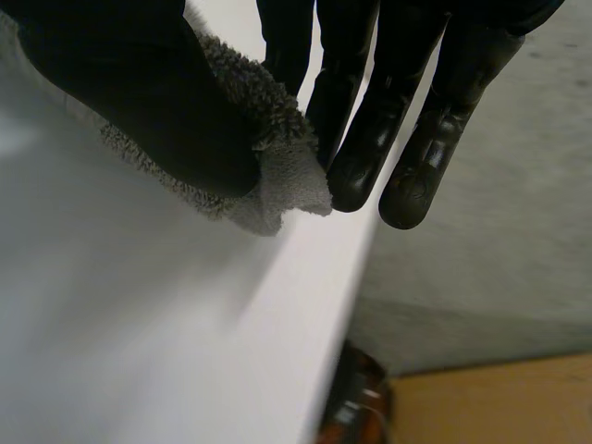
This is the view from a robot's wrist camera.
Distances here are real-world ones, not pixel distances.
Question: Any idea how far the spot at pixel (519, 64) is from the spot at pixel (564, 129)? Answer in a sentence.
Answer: The actual distance between the spot at pixel (519, 64) and the spot at pixel (564, 129) is close to 121 millimetres.

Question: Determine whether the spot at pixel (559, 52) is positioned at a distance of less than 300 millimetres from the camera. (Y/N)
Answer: N

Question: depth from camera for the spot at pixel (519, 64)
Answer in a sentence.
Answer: The spot at pixel (519, 64) lies at roughly 498 millimetres from the camera.

